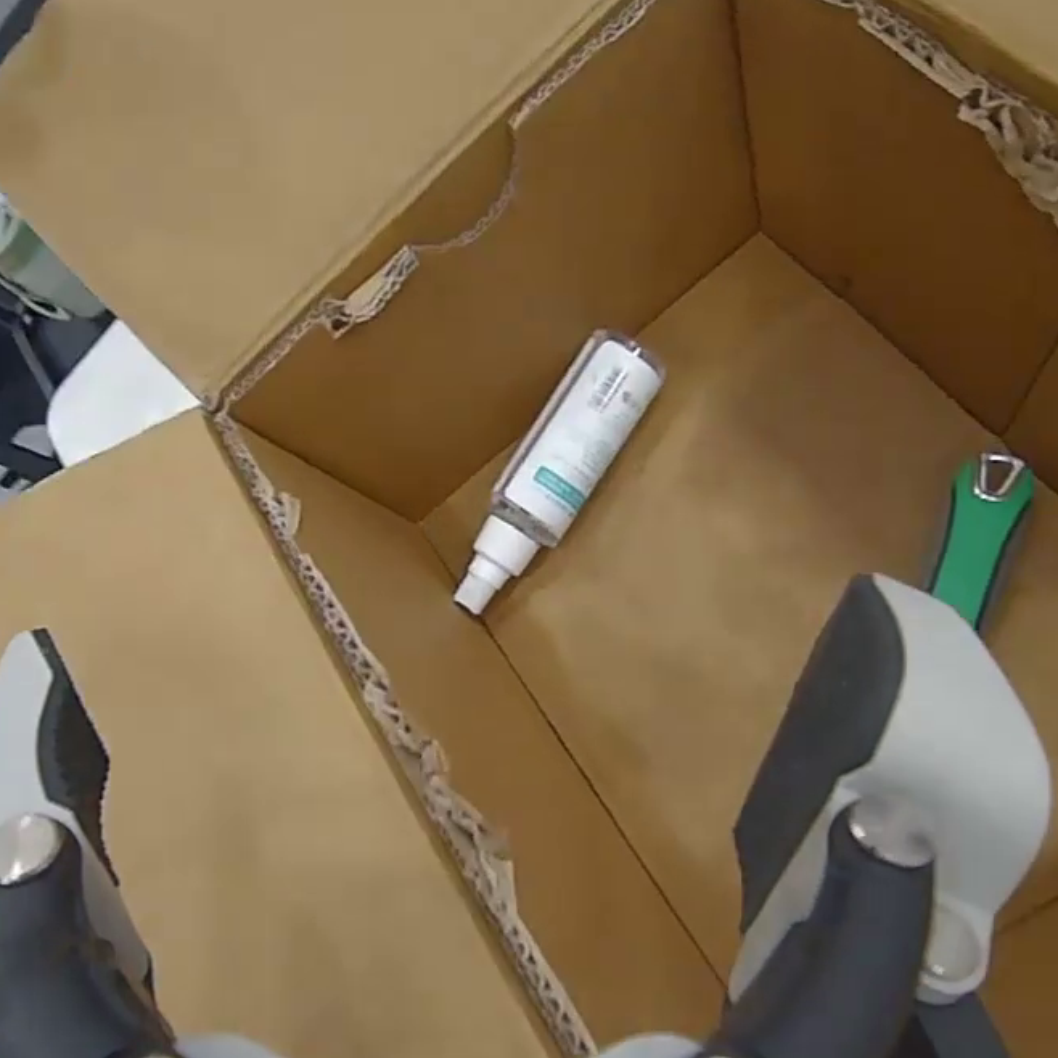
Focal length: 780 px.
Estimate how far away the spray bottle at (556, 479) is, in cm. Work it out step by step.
Physical span ≈ 4.0 cm
Edges: (515, 453), (589, 501)
Apparent span = √((589 - 515)² + (501 - 453)²) = 88 px
Depth = focal length × physical span / apparent span = 780 × 4.0 / 88 = 35.5 cm
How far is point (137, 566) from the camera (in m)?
0.256
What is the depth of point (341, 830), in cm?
21.0
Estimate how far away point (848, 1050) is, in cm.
6.4
